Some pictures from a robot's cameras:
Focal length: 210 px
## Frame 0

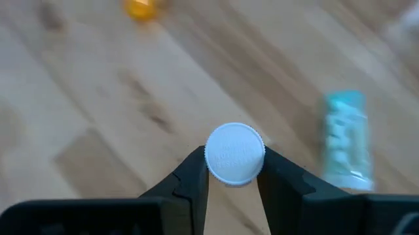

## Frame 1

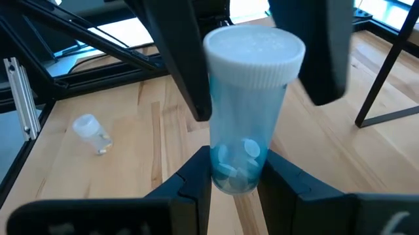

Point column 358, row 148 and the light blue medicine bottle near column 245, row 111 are 29.1 cm apart.
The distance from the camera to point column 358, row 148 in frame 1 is 28.4 cm.
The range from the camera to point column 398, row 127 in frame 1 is 29.8 cm.
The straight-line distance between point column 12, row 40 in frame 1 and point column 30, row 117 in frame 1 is 13.6 cm.
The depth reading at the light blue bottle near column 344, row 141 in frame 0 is 14.7 cm.
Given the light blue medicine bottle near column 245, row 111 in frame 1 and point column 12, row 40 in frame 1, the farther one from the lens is point column 12, row 40 in frame 1.
